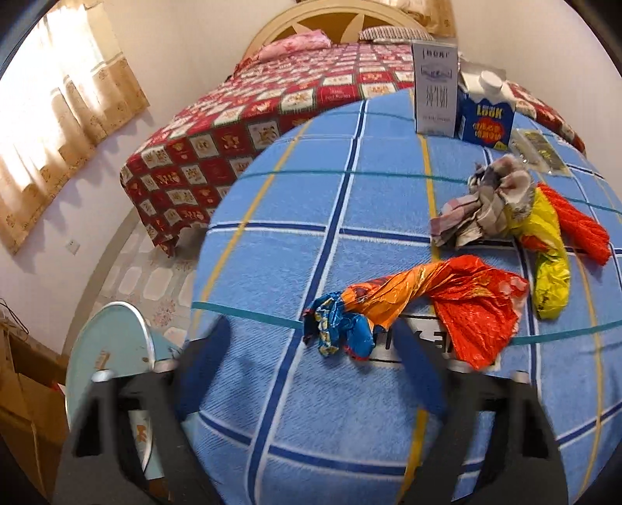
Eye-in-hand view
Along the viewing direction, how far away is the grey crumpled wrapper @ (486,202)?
Roughly 13.0 cm.
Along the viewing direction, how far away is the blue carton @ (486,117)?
Roughly 19.8 cm.
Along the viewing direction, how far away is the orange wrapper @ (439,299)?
Roughly 13.1 cm.
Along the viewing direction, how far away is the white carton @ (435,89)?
Roughly 20.9 cm.
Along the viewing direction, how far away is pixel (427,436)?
Roughly 8.8 cm.
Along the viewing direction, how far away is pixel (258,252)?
Roughly 18.5 cm.
